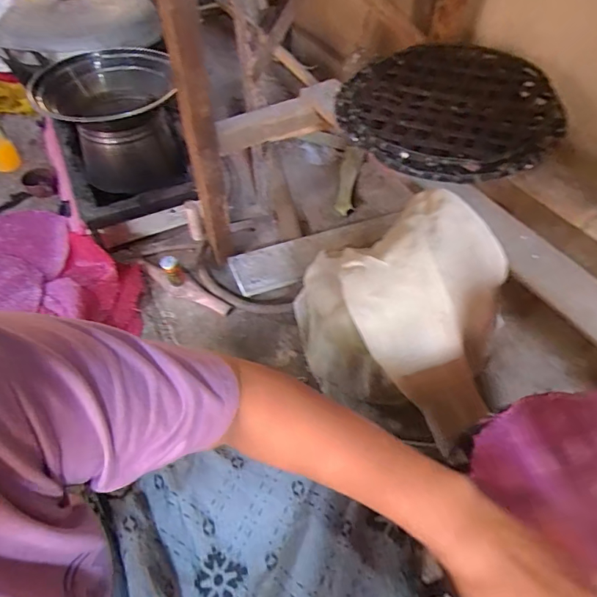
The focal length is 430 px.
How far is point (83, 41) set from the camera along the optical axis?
3.355 feet

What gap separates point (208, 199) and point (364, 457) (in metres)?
0.729

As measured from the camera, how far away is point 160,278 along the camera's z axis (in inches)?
40.99

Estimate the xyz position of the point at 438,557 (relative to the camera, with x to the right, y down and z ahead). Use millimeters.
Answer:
(96, 176, 292)

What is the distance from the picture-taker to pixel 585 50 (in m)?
0.924

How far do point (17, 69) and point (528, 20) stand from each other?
1234 mm

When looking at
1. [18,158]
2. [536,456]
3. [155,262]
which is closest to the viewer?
[536,456]

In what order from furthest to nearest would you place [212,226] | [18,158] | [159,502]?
[18,158], [212,226], [159,502]

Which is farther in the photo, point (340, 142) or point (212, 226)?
point (340, 142)

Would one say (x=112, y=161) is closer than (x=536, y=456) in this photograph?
No

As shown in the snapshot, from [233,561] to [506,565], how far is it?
289 mm

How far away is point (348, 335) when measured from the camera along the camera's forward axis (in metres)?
0.673

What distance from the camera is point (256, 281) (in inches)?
40.16

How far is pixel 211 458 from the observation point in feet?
1.634

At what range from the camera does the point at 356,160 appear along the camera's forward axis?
4.734ft

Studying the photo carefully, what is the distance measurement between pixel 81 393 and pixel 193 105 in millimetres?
670

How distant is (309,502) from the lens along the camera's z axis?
45.9 centimetres

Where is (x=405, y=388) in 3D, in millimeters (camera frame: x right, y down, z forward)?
(153, 128, 610)

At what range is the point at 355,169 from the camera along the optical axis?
1448 mm

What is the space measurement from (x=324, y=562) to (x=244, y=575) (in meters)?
0.089

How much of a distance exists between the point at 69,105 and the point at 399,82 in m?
0.748

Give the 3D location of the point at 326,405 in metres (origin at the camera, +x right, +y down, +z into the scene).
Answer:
(0.023, 0.089, 0.355)

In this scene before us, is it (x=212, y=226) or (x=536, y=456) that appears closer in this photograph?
(x=536, y=456)
